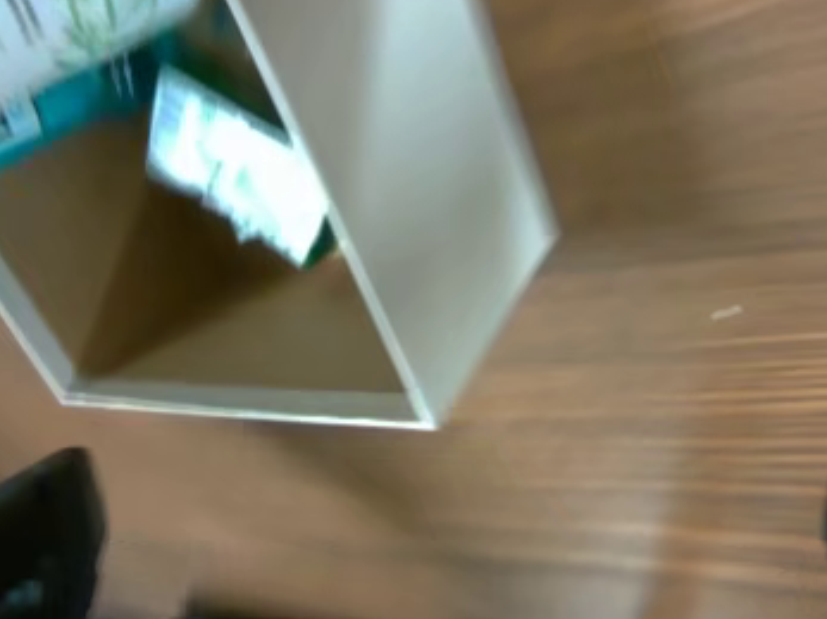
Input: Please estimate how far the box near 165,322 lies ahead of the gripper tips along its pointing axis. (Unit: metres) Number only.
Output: 0.227
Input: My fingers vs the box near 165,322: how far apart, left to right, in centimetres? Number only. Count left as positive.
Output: 14.8
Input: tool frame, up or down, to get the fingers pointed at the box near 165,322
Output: down
